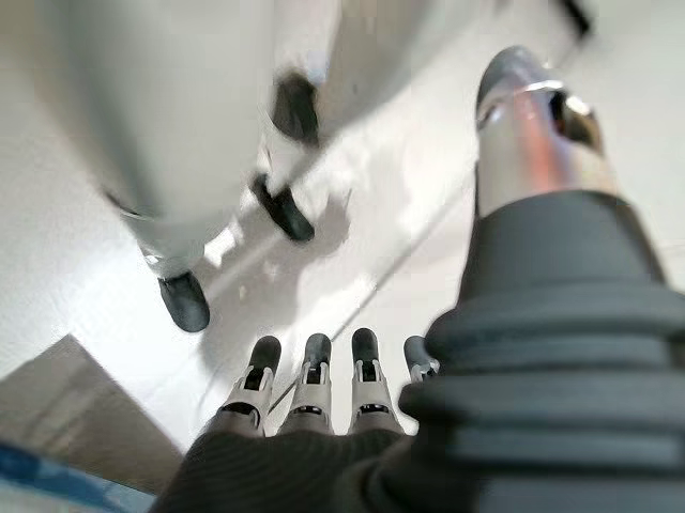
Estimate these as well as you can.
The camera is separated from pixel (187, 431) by 22.8 inches.
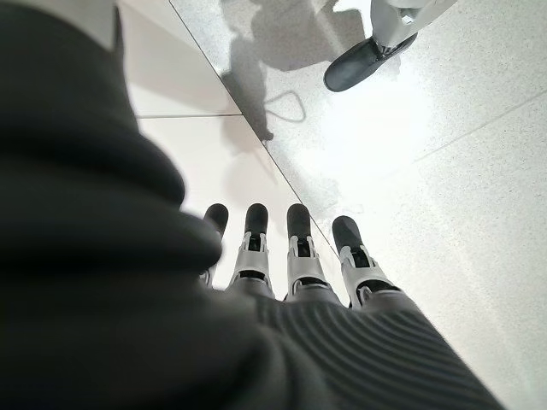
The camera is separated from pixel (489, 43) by 18.0 inches.
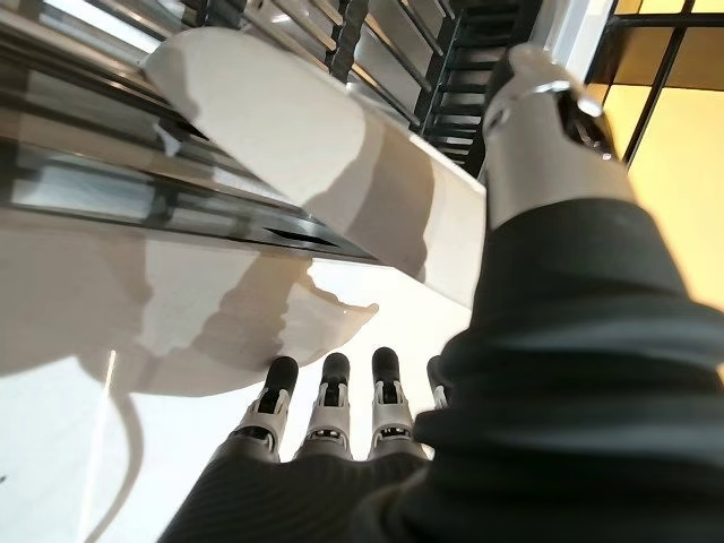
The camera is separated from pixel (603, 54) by 15.5 inches.
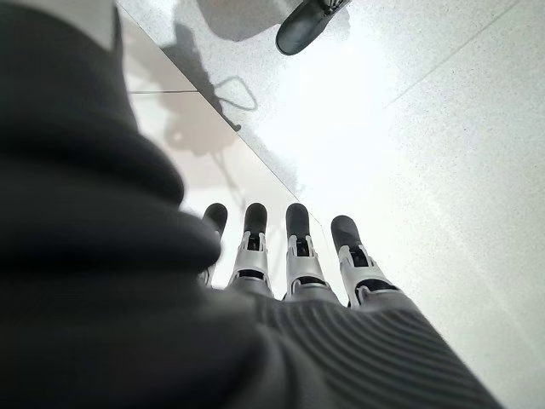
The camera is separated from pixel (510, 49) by 20.0 inches.
